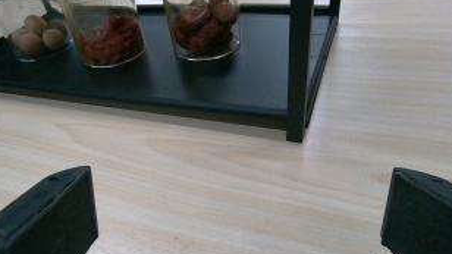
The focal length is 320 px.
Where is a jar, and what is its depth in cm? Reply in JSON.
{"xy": [201, 5], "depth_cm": 25.3}
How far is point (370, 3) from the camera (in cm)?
36.6
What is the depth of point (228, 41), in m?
0.279
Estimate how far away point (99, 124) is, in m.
0.247
